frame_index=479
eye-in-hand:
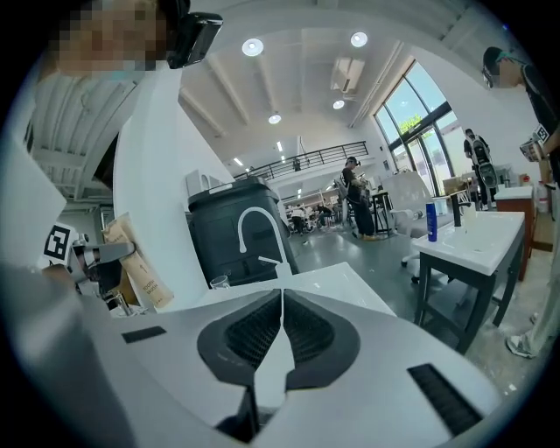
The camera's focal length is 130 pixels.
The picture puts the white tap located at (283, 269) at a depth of 0.5 m.
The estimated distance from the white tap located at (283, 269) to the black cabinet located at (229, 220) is 0.4 m.
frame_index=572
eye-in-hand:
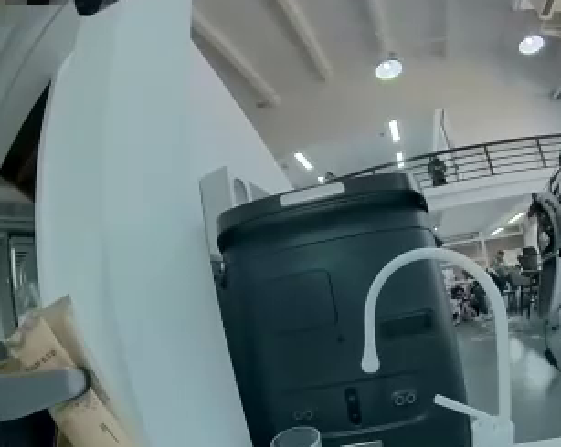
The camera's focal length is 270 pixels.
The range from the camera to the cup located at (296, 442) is 0.3 m.
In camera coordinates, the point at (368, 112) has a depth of 5.7 m.
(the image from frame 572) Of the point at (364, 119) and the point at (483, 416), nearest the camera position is the point at (483, 416).
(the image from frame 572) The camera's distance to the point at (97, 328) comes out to 0.3 m.
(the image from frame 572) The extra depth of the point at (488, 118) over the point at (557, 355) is 3.3 m.
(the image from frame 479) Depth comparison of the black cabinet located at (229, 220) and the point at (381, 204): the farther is the point at (381, 204).
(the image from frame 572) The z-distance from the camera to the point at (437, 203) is 5.0 m.
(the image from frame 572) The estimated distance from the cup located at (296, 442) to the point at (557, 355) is 2.7 m.
